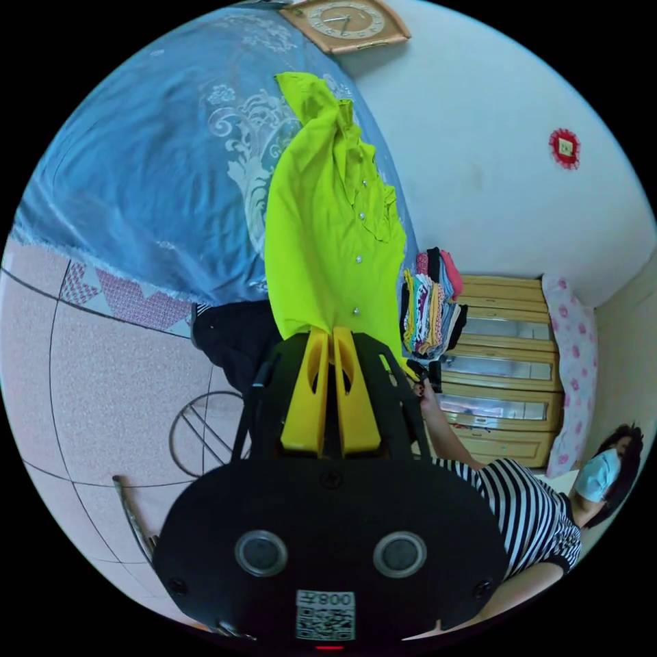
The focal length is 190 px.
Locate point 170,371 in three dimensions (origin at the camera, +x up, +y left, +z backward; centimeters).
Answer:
(-13.8, 58.3, -55.2)

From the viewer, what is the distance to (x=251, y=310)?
383 millimetres

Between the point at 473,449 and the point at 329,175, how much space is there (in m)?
2.221

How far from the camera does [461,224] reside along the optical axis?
1.091 m

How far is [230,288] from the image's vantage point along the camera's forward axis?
290 millimetres

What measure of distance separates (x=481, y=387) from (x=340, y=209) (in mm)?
1866

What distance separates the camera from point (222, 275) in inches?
9.09

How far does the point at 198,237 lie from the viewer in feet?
0.544

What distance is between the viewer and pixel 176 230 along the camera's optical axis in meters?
0.145

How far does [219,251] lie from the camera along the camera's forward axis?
7.56 inches

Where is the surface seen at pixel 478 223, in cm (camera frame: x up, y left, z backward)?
(81.1, -108.9, -101.2)

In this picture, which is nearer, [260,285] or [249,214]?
[249,214]

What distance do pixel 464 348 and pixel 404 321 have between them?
1068mm

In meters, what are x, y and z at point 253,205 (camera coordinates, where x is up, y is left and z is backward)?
(0.158, 0.094, -0.195)

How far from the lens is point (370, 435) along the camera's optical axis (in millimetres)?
63

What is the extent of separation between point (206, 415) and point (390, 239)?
1036mm

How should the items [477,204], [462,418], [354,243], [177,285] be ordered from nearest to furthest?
[177,285], [354,243], [477,204], [462,418]

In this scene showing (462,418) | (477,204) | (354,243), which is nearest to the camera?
(354,243)

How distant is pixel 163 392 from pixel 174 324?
258 mm

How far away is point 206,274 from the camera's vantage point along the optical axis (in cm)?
22.4

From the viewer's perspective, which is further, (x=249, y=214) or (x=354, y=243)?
(x=354, y=243)

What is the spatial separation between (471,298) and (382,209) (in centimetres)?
152.3
